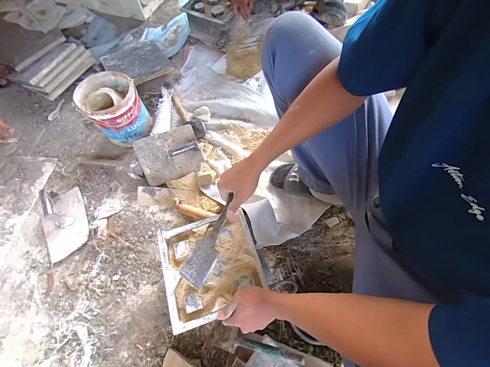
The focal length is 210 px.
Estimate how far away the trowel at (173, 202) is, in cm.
67.9
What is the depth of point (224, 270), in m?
0.498
